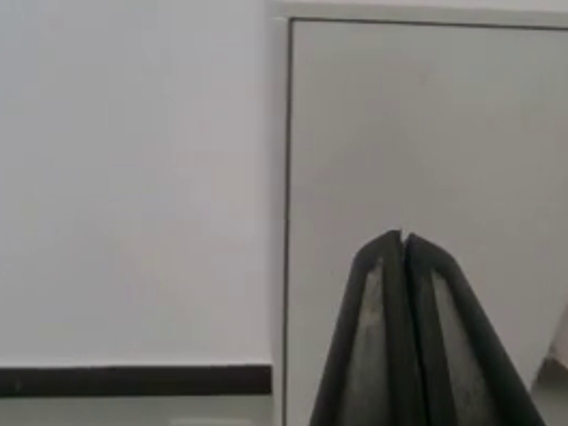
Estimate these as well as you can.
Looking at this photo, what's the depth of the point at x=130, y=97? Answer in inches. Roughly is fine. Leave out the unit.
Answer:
33
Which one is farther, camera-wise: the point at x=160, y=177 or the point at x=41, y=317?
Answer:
point at x=41, y=317
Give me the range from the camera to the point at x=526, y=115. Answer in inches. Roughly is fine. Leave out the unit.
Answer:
20
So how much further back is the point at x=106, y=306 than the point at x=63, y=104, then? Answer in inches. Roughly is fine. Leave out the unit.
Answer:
9
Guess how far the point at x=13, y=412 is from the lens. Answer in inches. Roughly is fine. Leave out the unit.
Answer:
47
